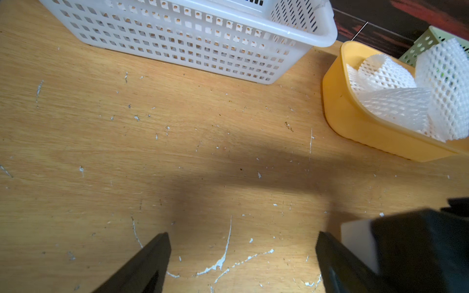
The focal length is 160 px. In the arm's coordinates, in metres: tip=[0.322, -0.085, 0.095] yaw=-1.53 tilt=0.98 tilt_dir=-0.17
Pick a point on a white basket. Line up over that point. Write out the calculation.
White basket: pixel (241, 39)
Spot straight below the gripper: (215, 240)
Error right in the image ≈ 0.004 m
Error up in the image ≈ 0.190 m
Image right, in the arm's axes = (cos(yaw), sin(yaw)) = (cos(-1.53), sin(-1.53)) = (0.041, -0.999)
Image up, in the arm's axes = (-sin(yaw), cos(yaw)) = (0.999, 0.041)
Move = error right × image right + error up × image up = 0.004 × (0.041, -0.999) + 0.190 × (0.999, 0.041) = (0.190, 0.004) m
Target = tip + move = (0.322, -0.085) + (0.190, 0.004) = (0.512, -0.081) m
Length of the move = √(0.190² + 0.004²) = 0.190 m
Lined up before the move (within 0.02 m)? 0.190 ≥ 0.02, so no
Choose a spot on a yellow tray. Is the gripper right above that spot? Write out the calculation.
Yellow tray: pixel (352, 121)
Spot straight below the gripper: (215, 240)
Error right in the image ≈ 0.184 m
Error up in the image ≈ 0.144 m
Image right, in the arm's axes = (cos(yaw), sin(yaw)) = (cos(-1.53), sin(-1.53)) = (0.041, -0.999)
Image up, in the arm's axes = (-sin(yaw), cos(yaw)) = (0.999, 0.041)
Move = error right × image right + error up × image up = 0.184 × (0.041, -0.999) + 0.144 × (0.999, 0.041) = (0.151, -0.178) m
Target = tip + move = (0.322, -0.085) + (0.151, -0.178) = (0.473, -0.263) m
Length of the move = √(0.151² + (-0.178)²) = 0.233 m
Lined up (within 0.02 m)? 0.233 ≥ 0.02, so no
